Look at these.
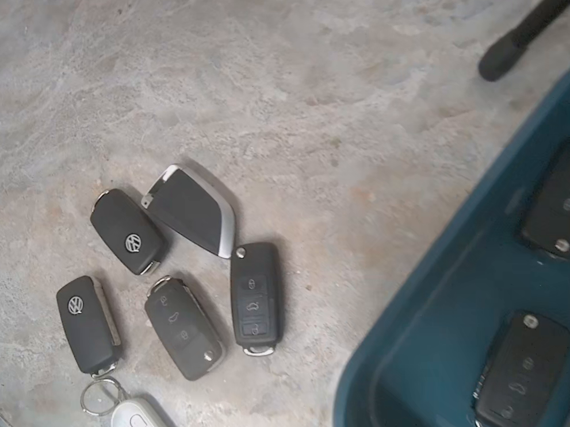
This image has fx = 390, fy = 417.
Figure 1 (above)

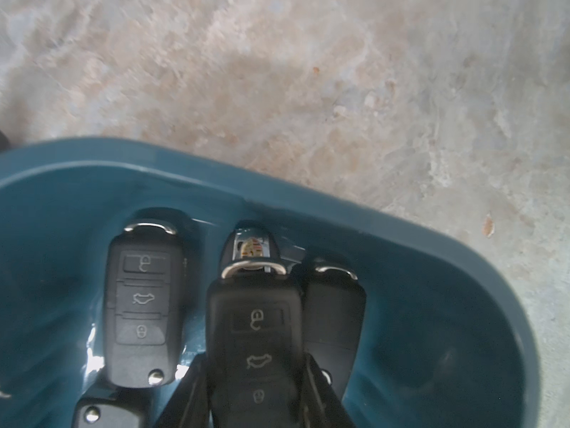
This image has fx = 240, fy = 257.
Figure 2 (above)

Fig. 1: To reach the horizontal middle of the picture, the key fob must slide right.
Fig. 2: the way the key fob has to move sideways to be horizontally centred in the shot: right.
